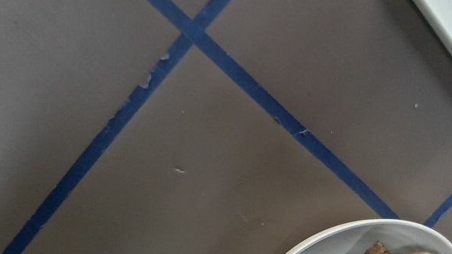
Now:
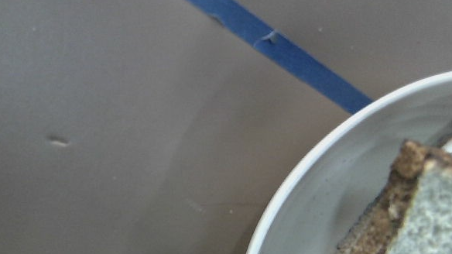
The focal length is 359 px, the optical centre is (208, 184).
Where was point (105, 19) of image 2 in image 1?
[219, 112]
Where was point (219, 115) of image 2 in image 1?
[267, 169]
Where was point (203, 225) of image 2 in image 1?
[244, 229]
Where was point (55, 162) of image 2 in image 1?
[174, 180]
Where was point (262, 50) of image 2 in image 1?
[297, 138]
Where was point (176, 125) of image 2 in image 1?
[243, 171]
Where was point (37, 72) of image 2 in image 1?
[178, 133]
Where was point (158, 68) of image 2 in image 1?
[240, 140]
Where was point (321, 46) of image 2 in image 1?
[331, 141]
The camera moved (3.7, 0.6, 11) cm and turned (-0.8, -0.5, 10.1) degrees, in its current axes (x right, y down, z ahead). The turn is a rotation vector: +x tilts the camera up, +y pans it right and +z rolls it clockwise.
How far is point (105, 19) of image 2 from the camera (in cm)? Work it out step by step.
Match in image 1: (219, 112)
Lens distortion: small
Corrected for the turn = (219, 112) rotated by (0.8, 0.5, -10.1) degrees = (209, 106)
Parallax in x = 209 - 105 = 104 px
Pixels from centre = 209 - 208 = 1 px
Depth = (focal length * move right - pixels from centre * move ahead) / parallax = (359 * 3.7 - 1 * 11) / 104 = (1328.3 - 11) / 104 = 1317.3 / 104 = 12.7 cm
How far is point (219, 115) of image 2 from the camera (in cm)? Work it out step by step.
Match in image 1: (267, 169)
Lens distortion: small
Corrected for the turn = (267, 169) rotated by (0.8, 0.5, -10.1) degrees = (266, 154)
Parallax in x = 266 - 219 = 47 px
Pixels from centre = 266 - 208 = 58 px
Depth = (focal length * move right - pixels from centre * move ahead) / parallax = (359 * 3.7 - 58 * 11) / 47 = (1328.3 - 638) / 47 = 690.3 / 47 = 14.7 cm
